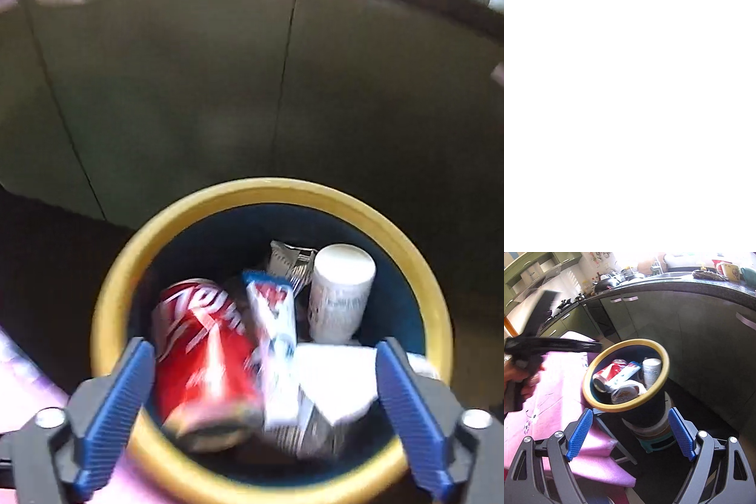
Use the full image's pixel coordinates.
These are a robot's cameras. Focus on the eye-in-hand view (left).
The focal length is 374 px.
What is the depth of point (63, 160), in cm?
73.0
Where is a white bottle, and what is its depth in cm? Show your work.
Pixel: (339, 299)
Edges: (310, 289), (367, 300)
Size in the image = √((367 − 310)² + (300 − 289)²) = 58 px
True size ≈ 4.5 cm
Depth = focal length × true size ÷ size in the image = 374 × 4.5 ÷ 58 = 29.0 cm
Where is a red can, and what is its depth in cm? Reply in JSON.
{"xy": [203, 357], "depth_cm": 21.6}
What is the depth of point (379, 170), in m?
0.533
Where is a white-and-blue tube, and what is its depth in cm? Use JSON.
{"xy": [275, 338], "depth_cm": 24.0}
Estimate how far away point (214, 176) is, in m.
0.655
